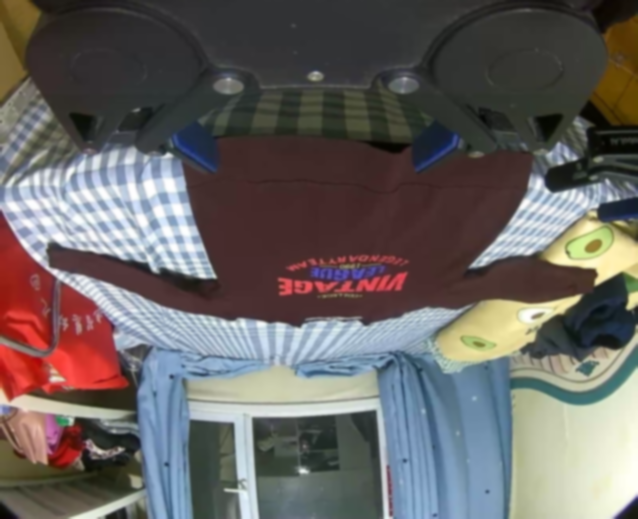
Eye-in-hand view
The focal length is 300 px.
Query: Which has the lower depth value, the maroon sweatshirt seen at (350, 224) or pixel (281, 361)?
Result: maroon sweatshirt seen at (350, 224)
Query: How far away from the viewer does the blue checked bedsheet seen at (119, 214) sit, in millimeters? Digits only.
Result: 398
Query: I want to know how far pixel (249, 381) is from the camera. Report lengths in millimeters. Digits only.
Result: 1591
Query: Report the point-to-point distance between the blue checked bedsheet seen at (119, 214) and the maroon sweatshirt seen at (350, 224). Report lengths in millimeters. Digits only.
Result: 372
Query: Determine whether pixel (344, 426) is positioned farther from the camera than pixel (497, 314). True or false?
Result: True
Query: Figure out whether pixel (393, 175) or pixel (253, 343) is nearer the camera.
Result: pixel (393, 175)
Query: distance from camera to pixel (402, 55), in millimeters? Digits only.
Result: 45
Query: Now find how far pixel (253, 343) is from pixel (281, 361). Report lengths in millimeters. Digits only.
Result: 445
